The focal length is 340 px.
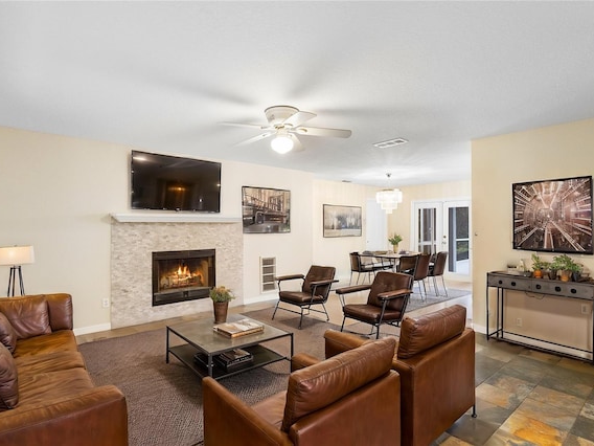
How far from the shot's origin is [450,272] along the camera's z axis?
8.87 metres

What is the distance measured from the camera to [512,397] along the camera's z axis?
287cm

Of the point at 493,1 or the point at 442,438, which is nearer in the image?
the point at 493,1

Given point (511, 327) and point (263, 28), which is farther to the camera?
point (511, 327)

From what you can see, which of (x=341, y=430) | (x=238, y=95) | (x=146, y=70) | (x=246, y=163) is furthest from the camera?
(x=246, y=163)

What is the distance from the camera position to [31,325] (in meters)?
3.18

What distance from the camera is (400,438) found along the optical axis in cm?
189

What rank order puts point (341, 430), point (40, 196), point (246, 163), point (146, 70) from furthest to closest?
point (246, 163)
point (40, 196)
point (146, 70)
point (341, 430)

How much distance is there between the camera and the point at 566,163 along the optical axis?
152 inches

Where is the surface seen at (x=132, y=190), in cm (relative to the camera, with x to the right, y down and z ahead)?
(-233, -47, 483)

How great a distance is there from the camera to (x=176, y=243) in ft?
17.4

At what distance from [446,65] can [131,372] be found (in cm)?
381

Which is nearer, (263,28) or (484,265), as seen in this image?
(263,28)

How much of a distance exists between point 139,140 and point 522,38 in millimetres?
4269

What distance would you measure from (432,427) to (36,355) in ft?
9.69

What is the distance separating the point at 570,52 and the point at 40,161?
17.5ft

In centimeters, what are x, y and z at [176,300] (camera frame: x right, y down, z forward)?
(-187, 120, 529)

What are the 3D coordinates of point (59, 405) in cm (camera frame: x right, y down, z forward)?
(-107, 82, 153)

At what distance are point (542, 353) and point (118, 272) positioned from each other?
5335mm

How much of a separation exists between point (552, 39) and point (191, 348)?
12.7 ft

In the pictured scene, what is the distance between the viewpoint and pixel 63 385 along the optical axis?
7.06ft

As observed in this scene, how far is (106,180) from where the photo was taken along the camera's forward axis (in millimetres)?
4674

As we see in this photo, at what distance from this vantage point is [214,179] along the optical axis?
222 inches
